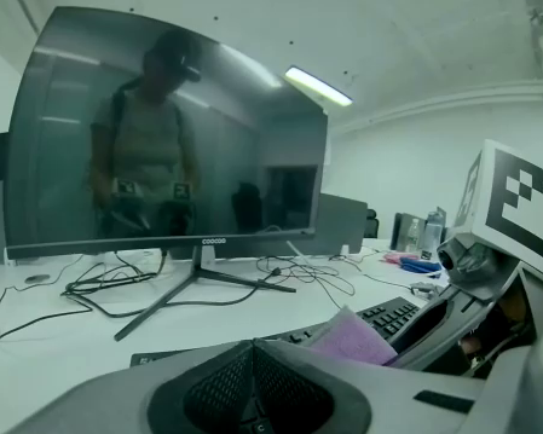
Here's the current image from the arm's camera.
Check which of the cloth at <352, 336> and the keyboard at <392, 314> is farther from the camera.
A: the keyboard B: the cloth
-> A
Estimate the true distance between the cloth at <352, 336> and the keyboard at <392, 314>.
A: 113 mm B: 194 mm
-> B
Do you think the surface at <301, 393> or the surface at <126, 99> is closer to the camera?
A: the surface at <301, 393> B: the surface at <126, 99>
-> A
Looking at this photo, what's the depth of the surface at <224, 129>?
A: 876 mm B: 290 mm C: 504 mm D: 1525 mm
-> B
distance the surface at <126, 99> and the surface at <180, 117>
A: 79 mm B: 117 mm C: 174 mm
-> A
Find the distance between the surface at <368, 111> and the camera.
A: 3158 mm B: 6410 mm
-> A
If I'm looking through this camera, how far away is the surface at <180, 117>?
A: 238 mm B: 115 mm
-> A
